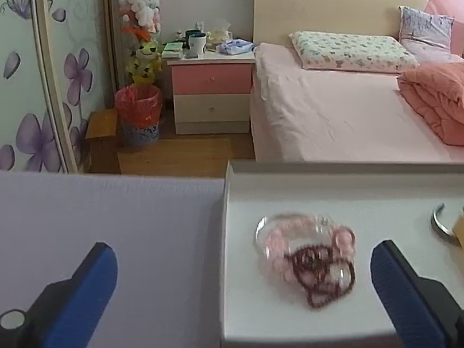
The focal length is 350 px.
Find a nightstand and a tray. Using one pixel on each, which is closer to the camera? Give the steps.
Nightstand: pixel (212, 86), depth ≈ 188.3 cm
Tray: pixel (382, 200), depth ≈ 36.4 cm
Compare the depths: 36.4 < 188.3
Closer to the camera: tray
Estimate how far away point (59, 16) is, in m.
1.307
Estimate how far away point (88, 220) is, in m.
0.329
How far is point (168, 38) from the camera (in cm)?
206.2
